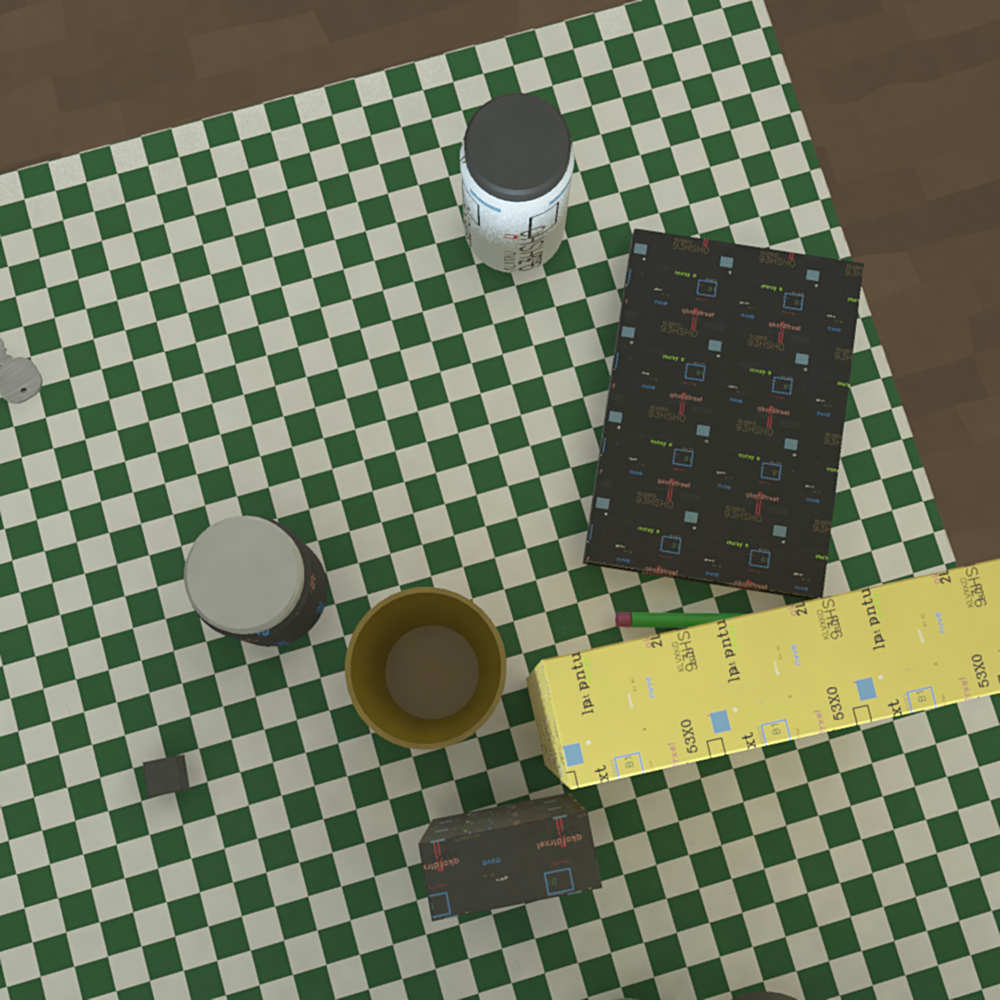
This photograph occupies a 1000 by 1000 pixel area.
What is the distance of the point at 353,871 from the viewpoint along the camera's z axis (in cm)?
84.2

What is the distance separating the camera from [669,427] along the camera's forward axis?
862mm

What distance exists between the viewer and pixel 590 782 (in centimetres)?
56.7

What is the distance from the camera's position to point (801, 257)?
879 millimetres

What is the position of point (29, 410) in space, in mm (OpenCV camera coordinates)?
(-295, -56, 883)

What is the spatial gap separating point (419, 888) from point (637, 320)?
36.9 centimetres

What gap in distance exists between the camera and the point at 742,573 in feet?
2.784

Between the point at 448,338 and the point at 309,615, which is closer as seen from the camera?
the point at 309,615

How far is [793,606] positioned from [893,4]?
56.80 inches

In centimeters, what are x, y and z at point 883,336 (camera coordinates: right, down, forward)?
(47.0, -20.0, 172.9)

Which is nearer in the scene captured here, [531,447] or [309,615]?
[309,615]

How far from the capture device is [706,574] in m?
0.848

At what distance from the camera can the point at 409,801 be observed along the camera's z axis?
84.8 centimetres

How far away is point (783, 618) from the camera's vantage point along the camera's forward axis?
57.7 cm

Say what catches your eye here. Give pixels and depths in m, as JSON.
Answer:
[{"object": "box", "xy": [769, 676], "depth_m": 0.573}]

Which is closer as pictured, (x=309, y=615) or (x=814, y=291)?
(x=309, y=615)

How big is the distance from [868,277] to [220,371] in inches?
42.44

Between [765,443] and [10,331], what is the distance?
478 millimetres
